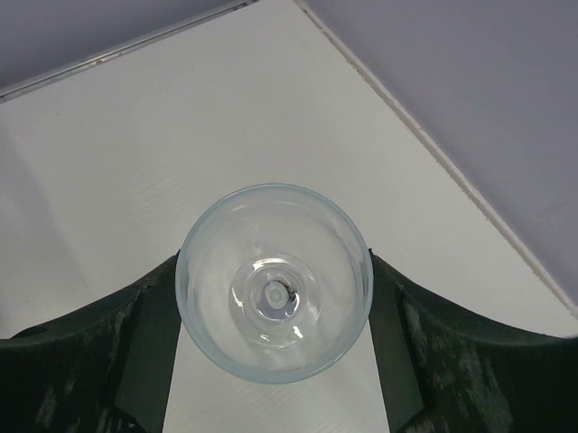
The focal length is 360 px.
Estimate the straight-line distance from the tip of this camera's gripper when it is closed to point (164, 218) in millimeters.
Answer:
270

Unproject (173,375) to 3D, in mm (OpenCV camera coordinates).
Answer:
(-110, 147, 328)

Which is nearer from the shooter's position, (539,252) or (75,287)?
(75,287)

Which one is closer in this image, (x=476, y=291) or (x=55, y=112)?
(x=476, y=291)

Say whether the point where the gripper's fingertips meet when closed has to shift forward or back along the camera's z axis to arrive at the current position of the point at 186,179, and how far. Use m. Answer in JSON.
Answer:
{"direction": "forward", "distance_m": 0.255}

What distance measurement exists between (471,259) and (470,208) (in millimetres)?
63

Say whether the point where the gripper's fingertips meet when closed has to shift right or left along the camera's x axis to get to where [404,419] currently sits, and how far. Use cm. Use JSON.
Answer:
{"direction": "right", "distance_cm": 3.8}

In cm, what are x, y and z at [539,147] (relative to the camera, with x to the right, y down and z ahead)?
(24.0, -6.9, 34.0)

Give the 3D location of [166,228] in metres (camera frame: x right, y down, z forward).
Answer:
(-0.134, 0.011, 0.380)

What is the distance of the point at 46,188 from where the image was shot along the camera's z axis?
0.385m

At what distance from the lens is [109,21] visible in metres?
0.473

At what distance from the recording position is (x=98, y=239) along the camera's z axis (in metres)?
0.369

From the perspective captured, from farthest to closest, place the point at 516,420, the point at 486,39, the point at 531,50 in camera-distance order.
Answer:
the point at 486,39 > the point at 531,50 > the point at 516,420

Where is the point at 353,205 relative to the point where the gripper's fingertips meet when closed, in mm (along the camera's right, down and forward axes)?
(78, -35, 261)

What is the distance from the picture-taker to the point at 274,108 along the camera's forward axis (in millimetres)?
451

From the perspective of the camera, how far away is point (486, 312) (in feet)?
1.235

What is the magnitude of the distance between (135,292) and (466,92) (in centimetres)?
39.6

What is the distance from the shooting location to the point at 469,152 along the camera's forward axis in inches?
16.43

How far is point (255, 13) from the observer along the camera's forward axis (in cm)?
51.1

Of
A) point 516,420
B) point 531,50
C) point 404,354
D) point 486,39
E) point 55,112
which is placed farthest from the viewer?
point 55,112

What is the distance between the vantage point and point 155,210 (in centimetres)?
38.7

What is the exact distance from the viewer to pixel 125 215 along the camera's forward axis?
0.382 m

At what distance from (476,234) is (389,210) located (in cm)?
10.5

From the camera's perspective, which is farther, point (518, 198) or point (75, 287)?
point (518, 198)

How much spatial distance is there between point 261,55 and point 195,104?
0.119 metres

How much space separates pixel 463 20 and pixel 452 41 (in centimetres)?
2.3

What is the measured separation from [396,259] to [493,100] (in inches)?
7.51
